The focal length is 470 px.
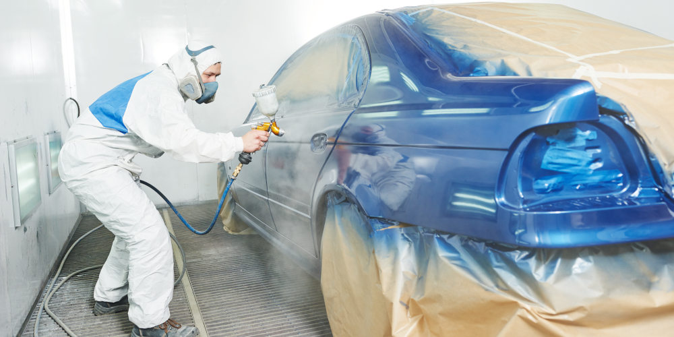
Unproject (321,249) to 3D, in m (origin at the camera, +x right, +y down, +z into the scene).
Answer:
(-0.07, 0.36, 2.04)

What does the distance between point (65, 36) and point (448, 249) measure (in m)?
4.67

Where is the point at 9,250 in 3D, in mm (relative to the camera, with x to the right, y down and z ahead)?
(-1542, 386, 2193)

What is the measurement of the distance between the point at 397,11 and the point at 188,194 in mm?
3868

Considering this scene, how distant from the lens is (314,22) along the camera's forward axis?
541 cm

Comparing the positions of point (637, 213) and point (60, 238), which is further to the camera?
point (60, 238)

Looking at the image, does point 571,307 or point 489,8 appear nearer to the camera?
point 571,307

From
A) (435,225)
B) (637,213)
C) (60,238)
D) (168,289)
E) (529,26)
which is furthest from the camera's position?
(60,238)

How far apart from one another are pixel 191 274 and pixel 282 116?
51.2 inches

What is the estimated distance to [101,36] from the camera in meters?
4.76

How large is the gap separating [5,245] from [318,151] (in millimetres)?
1504

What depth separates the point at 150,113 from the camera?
2107mm

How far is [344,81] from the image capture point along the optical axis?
7.12ft

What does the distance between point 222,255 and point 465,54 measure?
8.13 ft

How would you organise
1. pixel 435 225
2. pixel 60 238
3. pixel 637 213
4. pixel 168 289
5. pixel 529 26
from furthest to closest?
pixel 60 238
pixel 168 289
pixel 529 26
pixel 435 225
pixel 637 213

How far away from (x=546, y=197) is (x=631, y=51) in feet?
2.51

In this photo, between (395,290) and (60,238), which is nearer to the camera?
(395,290)

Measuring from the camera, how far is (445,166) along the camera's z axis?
1370mm

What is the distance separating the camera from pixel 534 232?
1179 mm

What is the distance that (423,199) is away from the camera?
4.72 feet

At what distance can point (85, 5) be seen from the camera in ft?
15.3

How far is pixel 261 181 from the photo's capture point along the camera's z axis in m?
2.79

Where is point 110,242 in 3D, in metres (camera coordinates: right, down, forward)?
(-1.88, 0.62, 3.88)
